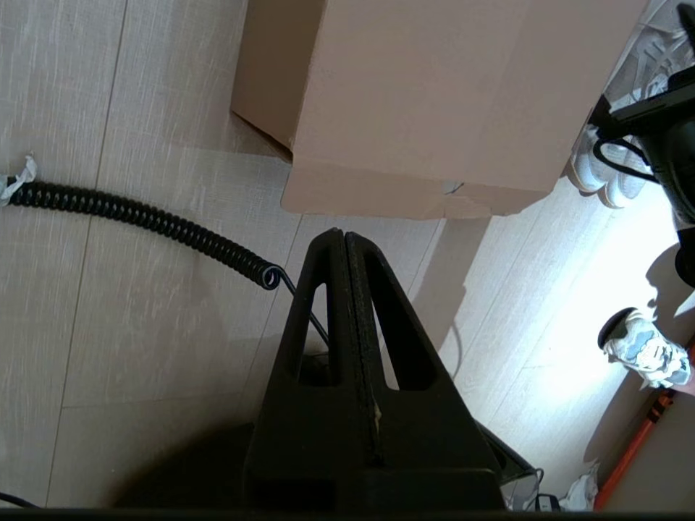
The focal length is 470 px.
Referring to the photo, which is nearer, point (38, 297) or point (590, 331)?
point (38, 297)

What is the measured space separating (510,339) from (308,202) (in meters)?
0.640

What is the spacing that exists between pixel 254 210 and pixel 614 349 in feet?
2.936

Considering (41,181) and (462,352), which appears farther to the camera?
(462,352)

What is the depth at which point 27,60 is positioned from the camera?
330 millimetres

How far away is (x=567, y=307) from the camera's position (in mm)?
928

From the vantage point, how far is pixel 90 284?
0.427 metres

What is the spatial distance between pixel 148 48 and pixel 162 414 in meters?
0.399

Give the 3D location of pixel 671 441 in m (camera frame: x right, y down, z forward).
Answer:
(0.869, 0.490, 1.339)

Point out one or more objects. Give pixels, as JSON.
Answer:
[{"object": "box", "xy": [425, 93]}]

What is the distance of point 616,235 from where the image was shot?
90.0cm

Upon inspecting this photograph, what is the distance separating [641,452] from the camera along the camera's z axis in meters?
1.400

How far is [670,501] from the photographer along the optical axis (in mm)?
1354

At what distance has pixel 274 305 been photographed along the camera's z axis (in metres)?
0.552

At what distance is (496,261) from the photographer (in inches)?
29.34

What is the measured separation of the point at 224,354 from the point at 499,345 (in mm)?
525

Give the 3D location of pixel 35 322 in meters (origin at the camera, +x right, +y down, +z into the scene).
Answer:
(-0.294, 0.058, 0.415)
